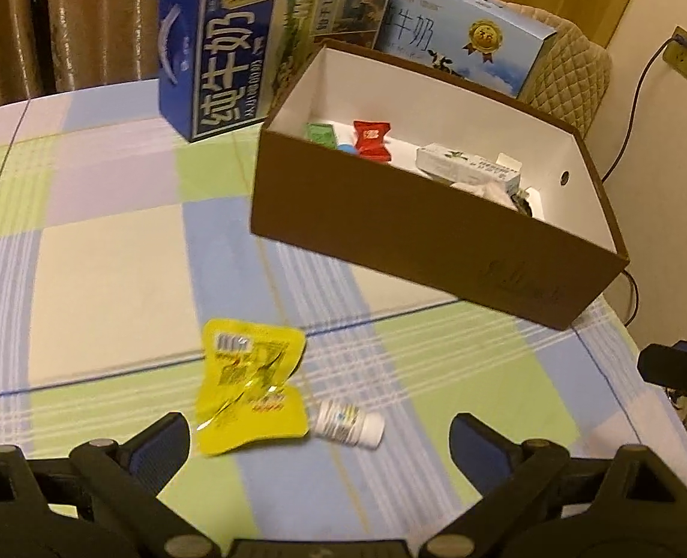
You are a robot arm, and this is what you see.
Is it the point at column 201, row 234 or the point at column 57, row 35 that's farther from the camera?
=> the point at column 57, row 35
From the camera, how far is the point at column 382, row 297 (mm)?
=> 407 millimeters
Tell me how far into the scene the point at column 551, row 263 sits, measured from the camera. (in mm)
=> 368 millimeters
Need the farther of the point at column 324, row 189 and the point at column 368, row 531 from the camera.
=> the point at column 324, row 189
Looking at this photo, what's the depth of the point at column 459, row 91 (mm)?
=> 508 millimeters
